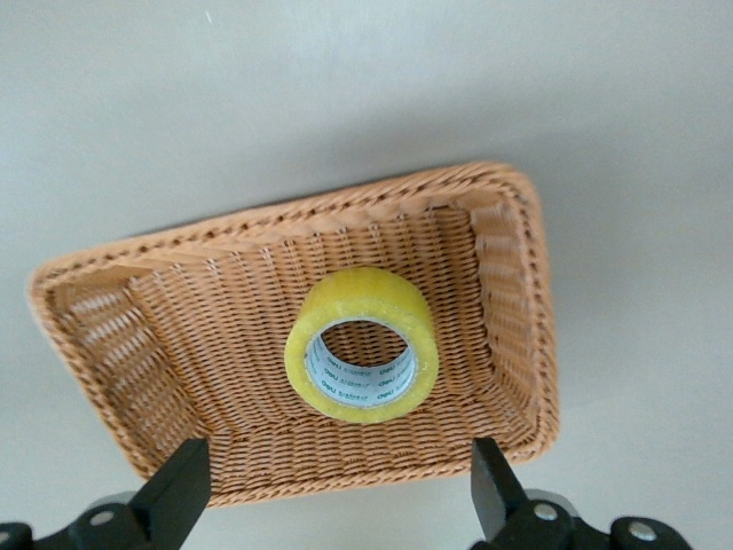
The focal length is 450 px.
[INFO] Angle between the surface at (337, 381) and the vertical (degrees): 5
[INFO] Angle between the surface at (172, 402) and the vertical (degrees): 23
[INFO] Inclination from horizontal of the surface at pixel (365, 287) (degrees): 86
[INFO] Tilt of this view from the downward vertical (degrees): 25
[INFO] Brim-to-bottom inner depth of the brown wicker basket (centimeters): 6
